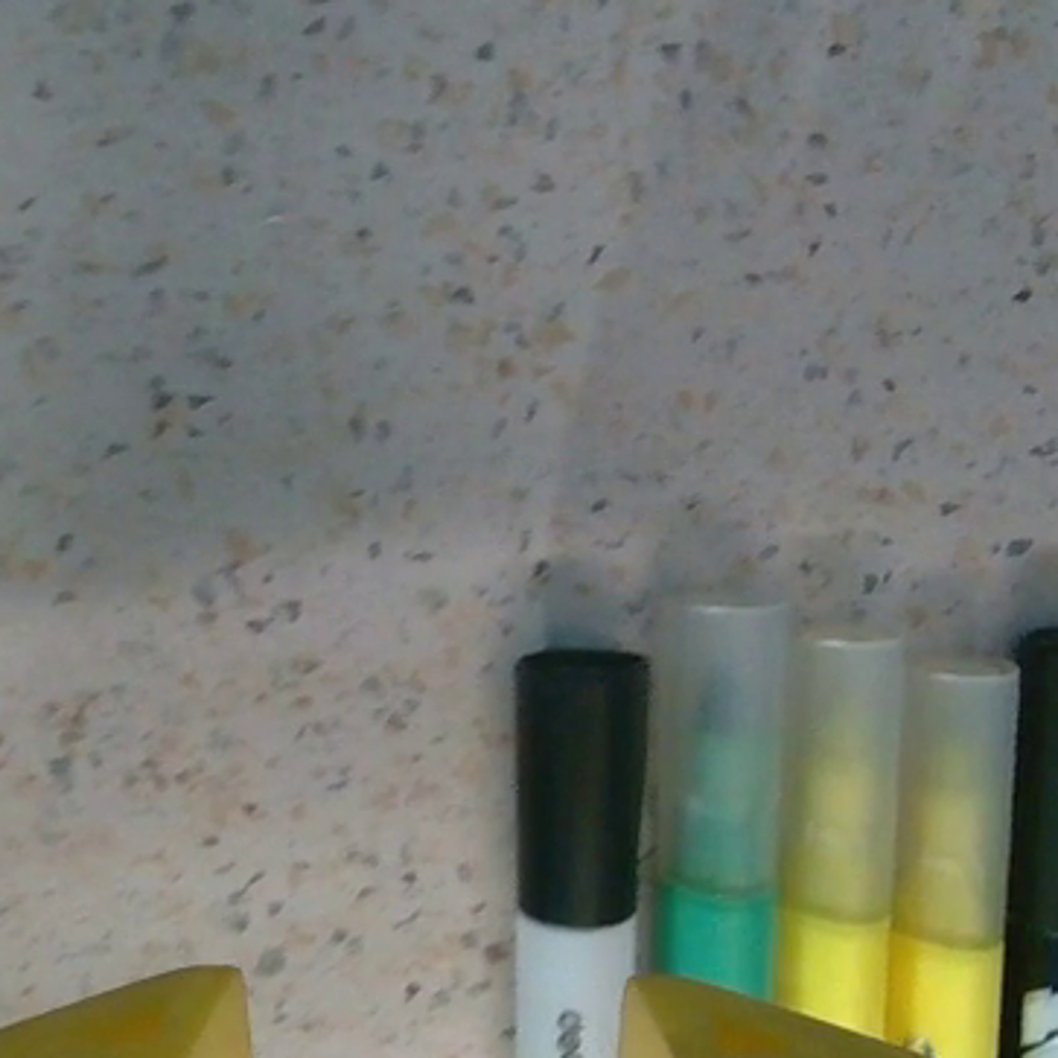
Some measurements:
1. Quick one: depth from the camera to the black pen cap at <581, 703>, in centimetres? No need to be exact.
~13 cm
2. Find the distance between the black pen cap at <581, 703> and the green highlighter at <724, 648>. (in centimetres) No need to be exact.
~2 cm
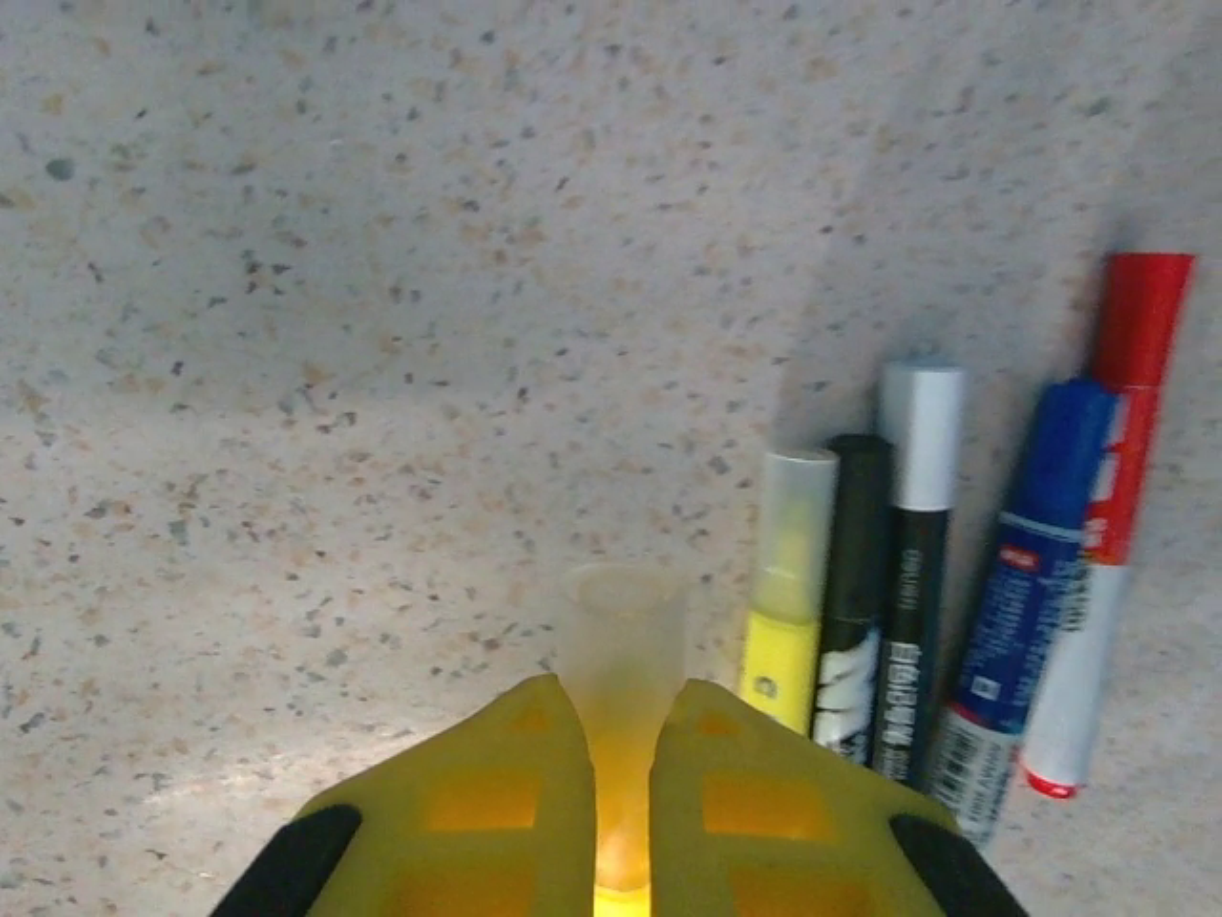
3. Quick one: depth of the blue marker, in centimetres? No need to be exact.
~17 cm
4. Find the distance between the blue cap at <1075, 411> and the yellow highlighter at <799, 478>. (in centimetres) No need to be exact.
~7 cm
